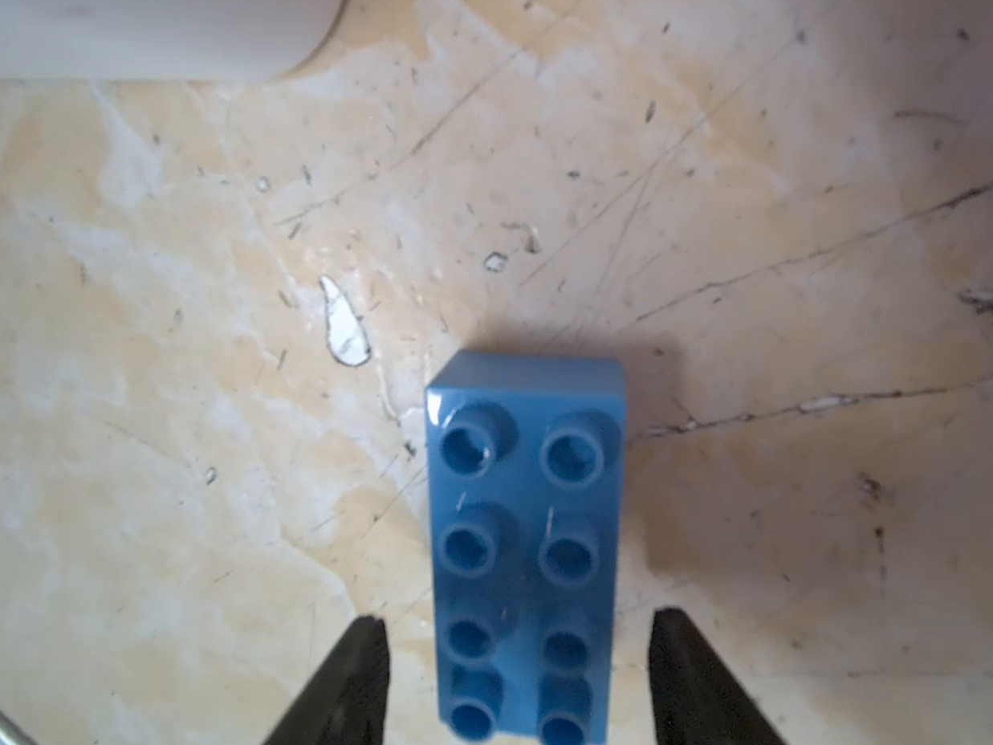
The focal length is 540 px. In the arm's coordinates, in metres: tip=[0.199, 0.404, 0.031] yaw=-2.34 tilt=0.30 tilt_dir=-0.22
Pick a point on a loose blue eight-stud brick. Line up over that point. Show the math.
Loose blue eight-stud brick: at (524, 549)
Going straight down, the gripper lands at: (513, 663)
Offset right in the picture ≈ 0.002 m
Offset up in the picture ≈ 0.021 m
Picture right, in the arm's axes = (cos(yaw), sin(yaw)) = (cos(-2.34), sin(-2.34)) = (-0.696, -0.718)
Picture up, in the arm's axes = (-sin(yaw), cos(yaw)) = (0.718, -0.696)
Move = offset right * picture right + offset up * picture up = 0.002 * (-0.696, -0.718) + 0.021 * (0.718, -0.696) = (0.014, -0.016) m
Target = tip + move = (0.199, 0.404) + (0.014, -0.016) = (0.213, 0.388) m
Distance to move = sqrt(0.014^2 + (-0.016)^2) = 0.021 m
Lined up before the move (within 0.02 m)? 0.021 >= 0.02, so no
